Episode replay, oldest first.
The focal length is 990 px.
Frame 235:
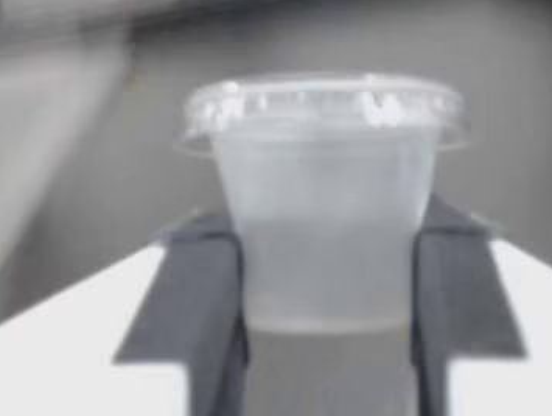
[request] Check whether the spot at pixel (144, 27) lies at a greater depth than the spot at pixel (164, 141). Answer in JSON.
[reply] {"value": true}
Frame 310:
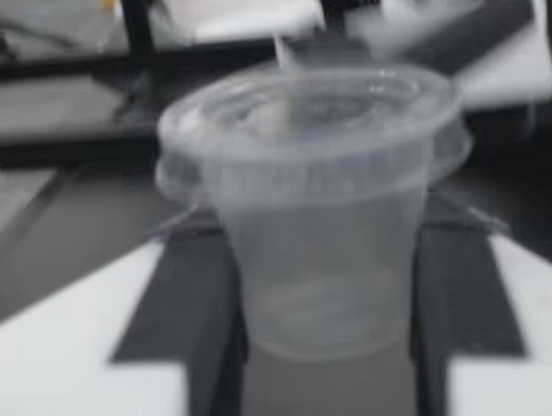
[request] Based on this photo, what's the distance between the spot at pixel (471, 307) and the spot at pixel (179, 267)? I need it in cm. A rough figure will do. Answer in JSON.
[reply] {"value_cm": 3}
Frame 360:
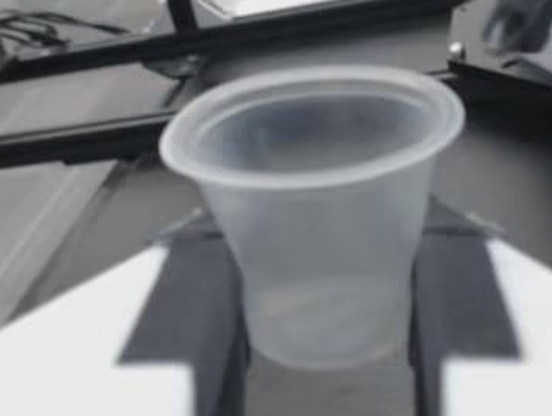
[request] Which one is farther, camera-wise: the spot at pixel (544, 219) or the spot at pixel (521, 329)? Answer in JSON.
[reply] {"value": "spot at pixel (544, 219)"}
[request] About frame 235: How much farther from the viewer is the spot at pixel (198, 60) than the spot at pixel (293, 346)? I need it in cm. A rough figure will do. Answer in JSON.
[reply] {"value_cm": 25}
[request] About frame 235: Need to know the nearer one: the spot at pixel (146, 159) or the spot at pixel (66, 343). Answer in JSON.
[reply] {"value": "spot at pixel (66, 343)"}
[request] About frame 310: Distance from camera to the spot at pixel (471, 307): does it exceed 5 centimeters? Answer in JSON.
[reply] {"value": true}
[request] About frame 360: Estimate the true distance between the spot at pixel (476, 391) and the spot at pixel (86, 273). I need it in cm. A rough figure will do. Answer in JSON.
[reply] {"value_cm": 49}
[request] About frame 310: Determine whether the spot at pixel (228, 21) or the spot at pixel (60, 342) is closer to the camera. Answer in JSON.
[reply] {"value": "spot at pixel (60, 342)"}
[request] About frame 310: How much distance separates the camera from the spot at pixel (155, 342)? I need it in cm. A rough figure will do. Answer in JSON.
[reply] {"value_cm": 8}
